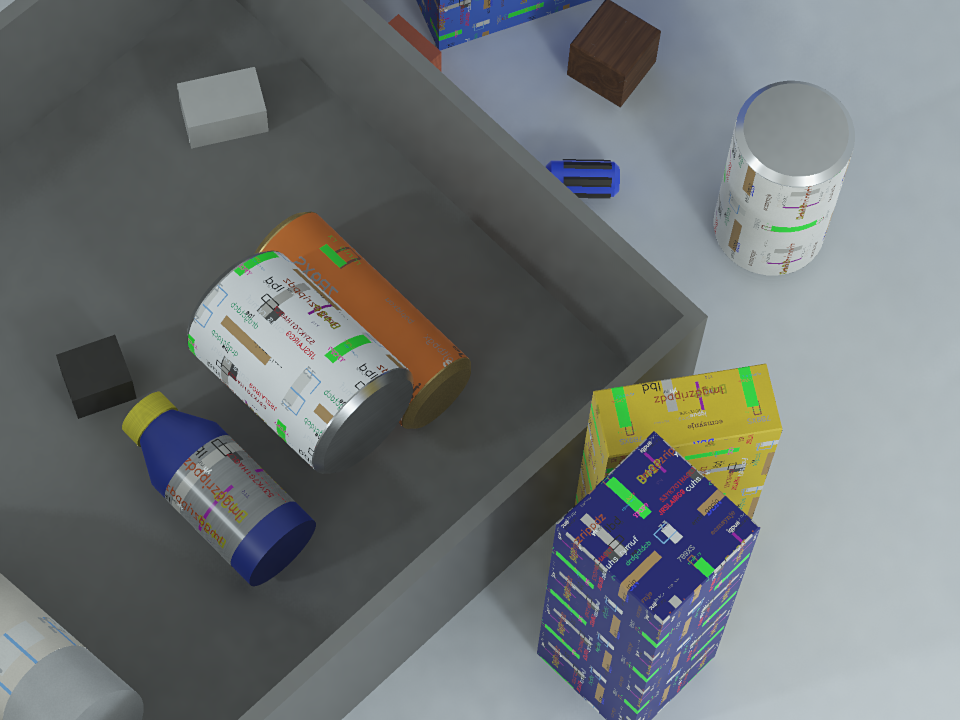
[request] Range to the can located at x=783, y=177, in meters?
[reply] About 1.45 m from the camera.
[request] Which is nearest the camera out of the box located at x=643, y=582 and the screwdriver located at x=587, y=176?
[reply] It looks like the box is nearer.
[request] Camera-to-point x=223, y=44 range, in meters?
[reply] The camera is 1.61 m from point x=223, y=44.
[request] Could you check if point x=347, y=428 is closer to the camera than 3 m? Write 1 for yes and 0 for no.
[reply] 1
[request] Estimate how far from the lens point x=604, y=657 is. Answer in meters.
[reply] I'd estimate 1.37 m.
[request] The box located at x=643, y=582 is how far from the can located at x=783, y=177, in meters?
[reply] It's about 0.29 m.
[request] the depth at point x=510, y=282, in meters?
[reply] Around 1.55 m.
